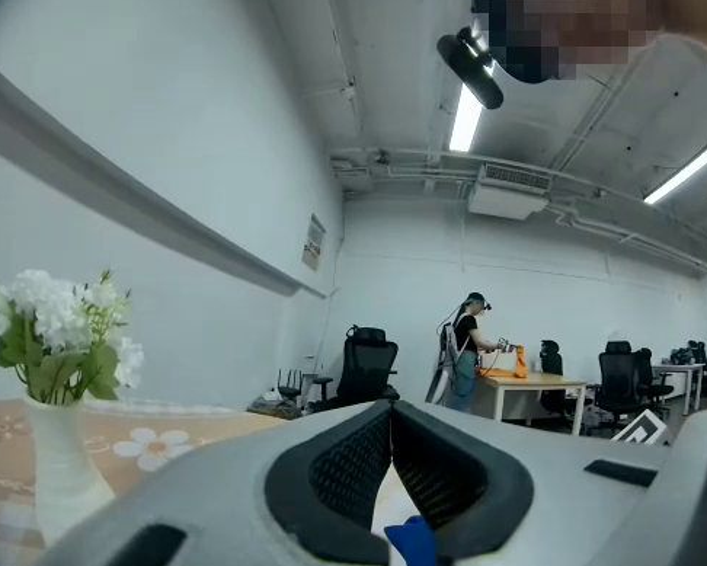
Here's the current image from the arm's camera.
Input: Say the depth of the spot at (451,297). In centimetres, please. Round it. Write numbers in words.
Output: Two hundred sixty-four centimetres
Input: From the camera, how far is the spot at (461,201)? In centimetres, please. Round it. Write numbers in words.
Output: Two hundred eighty-nine centimetres
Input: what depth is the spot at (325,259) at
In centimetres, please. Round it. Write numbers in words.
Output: Two hundred seventy-three centimetres
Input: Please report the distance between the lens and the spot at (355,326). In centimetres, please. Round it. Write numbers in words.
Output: Two hundred forty-one centimetres
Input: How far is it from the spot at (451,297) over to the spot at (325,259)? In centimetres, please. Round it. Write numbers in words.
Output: One hundred sixty-nine centimetres
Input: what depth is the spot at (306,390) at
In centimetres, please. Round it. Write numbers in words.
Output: Two hundred forty-four centimetres
